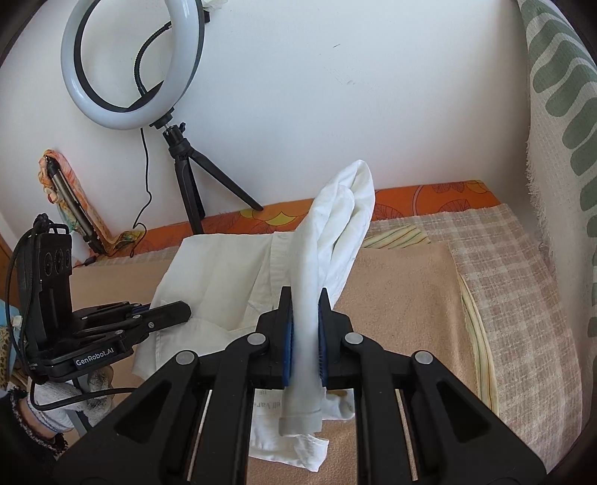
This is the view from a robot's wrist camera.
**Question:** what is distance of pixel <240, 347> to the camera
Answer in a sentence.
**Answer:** In this image, the depth of pixel <240, 347> is roughly 7.3 centimeters.

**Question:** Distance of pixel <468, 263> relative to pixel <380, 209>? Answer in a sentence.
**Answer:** The direct distance between pixel <380, 209> and pixel <468, 263> works out to 14.8 centimeters.

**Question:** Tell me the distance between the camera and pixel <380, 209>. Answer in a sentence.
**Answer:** Judging by eye, pixel <380, 209> is 31.3 centimeters from the camera.

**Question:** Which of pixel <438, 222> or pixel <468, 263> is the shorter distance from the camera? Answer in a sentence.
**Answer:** Looking at pixel <438, 222> and pixel <468, 263>, what sits nearer the lens is pixel <468, 263>.

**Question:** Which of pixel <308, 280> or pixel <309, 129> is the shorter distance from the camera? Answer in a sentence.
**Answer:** Of the two, pixel <308, 280> and pixel <309, 129>, the one nearest the camera is pixel <308, 280>.

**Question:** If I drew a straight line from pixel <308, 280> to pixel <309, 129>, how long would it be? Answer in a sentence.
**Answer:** The real-world distance between pixel <308, 280> and pixel <309, 129> is approximately 23.5 centimeters.

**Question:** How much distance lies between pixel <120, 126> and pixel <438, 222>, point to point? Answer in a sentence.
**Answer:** The vector from pixel <120, 126> to pixel <438, 222> has a length of 43.5 centimeters.

